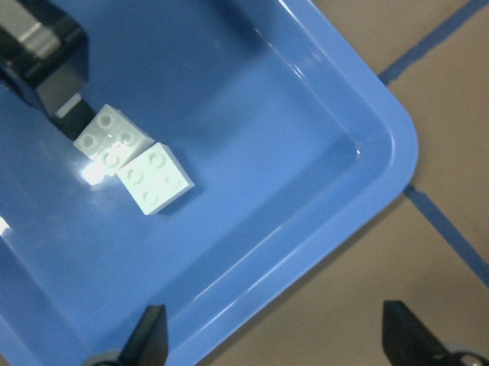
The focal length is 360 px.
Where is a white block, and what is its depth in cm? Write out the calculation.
Pixel: (155, 178)
Edges: (131, 195), (178, 162)
Span in the image = sqrt((178 - 131)**2 + (195 - 162)**2) = 57 px
Real span ~ 3.3 cm
Distance = focal length * real span / span in the image = 360 * 3.3 / 57 = 20.8 cm
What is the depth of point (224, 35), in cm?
22.6
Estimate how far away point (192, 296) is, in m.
0.226
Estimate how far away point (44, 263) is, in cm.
23.2
